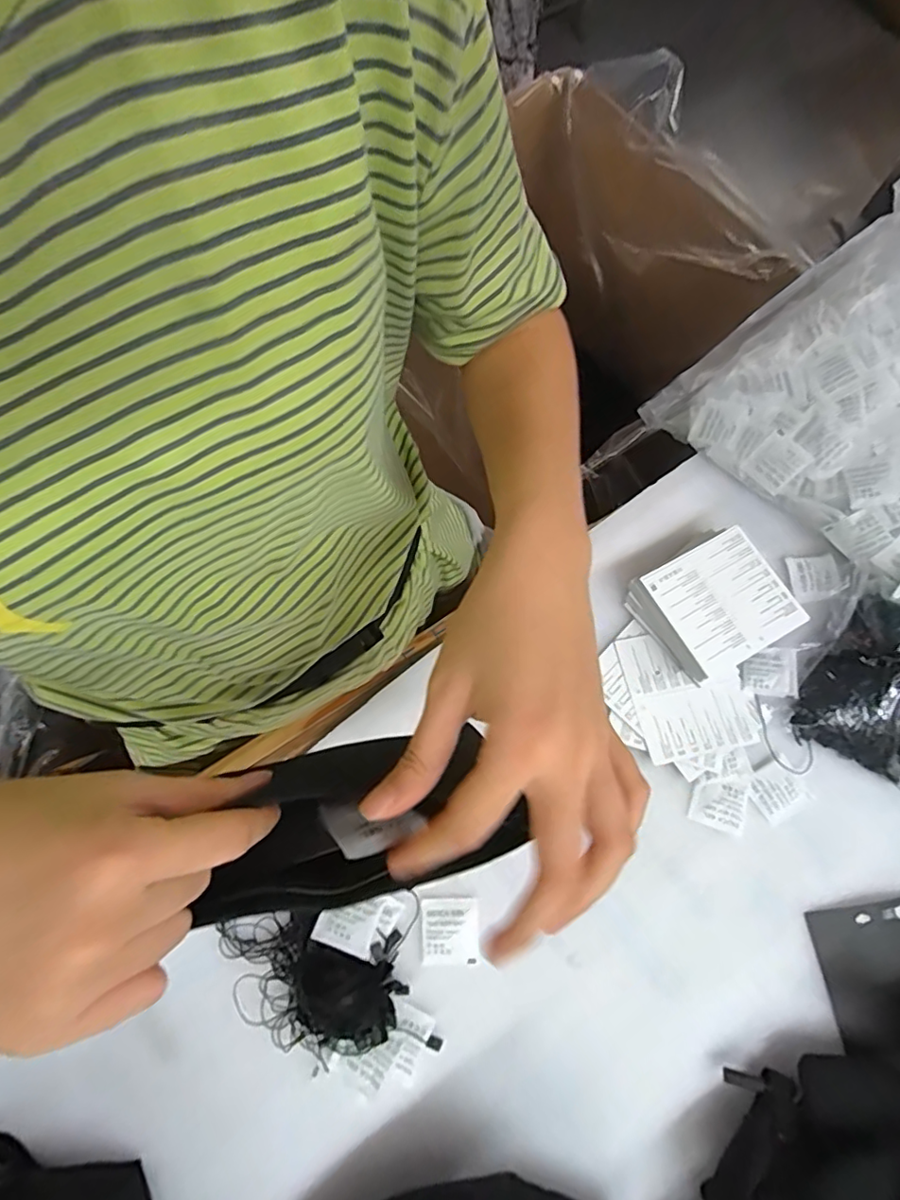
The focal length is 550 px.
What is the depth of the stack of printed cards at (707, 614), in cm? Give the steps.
Endpoints: (659, 642), (771, 567)
True span ≈ 10.8 cm
Apparent span = √((771 - 659)² + (642 - 567)²) = 135 px
Distance = focal length · true span / apparent span = 550 · 10.8 / 135 = 44.0 cm
